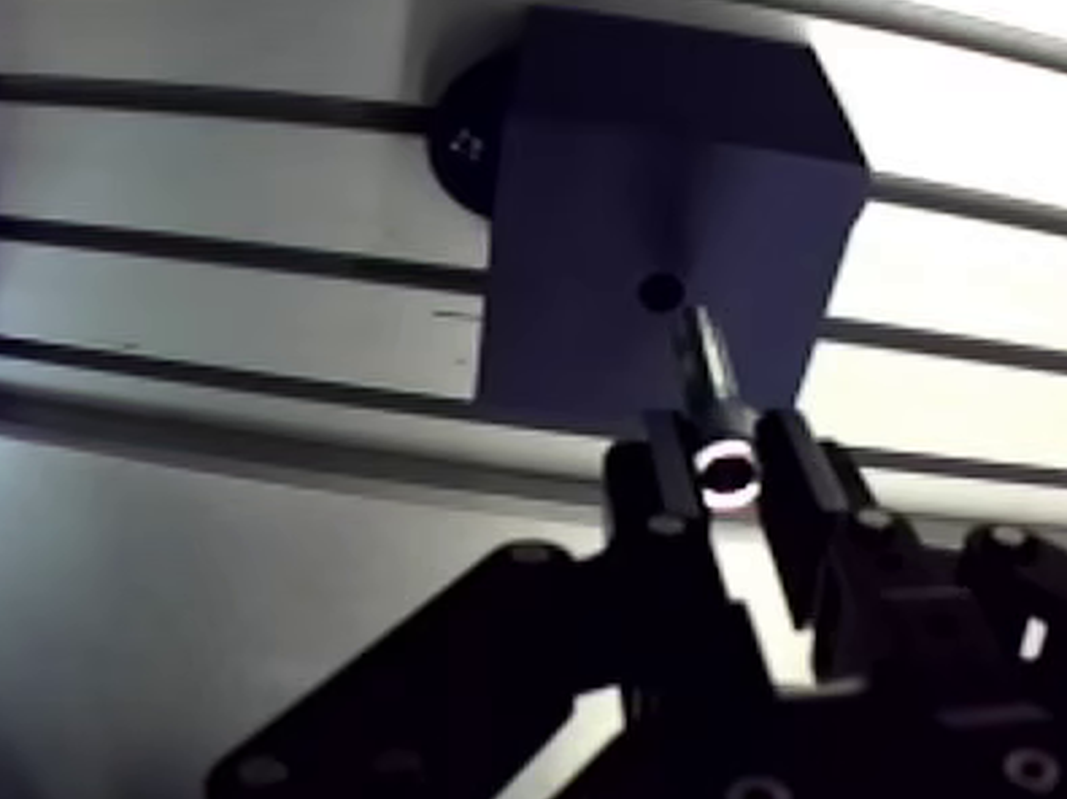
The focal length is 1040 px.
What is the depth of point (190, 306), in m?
0.32
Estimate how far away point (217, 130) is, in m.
0.28
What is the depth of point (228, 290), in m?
0.31
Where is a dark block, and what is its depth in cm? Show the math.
Pixel: (682, 171)
Opposite edges: (496, 210), (842, 253)
Size in pixels = sqrt((842 - 496)^2 + (253 - 210)^2) = 349 px
True size: about 7.3 cm
Distance = focal length * true size / size in pixels = 1040 * 7.3 / 349 = 21.8 cm
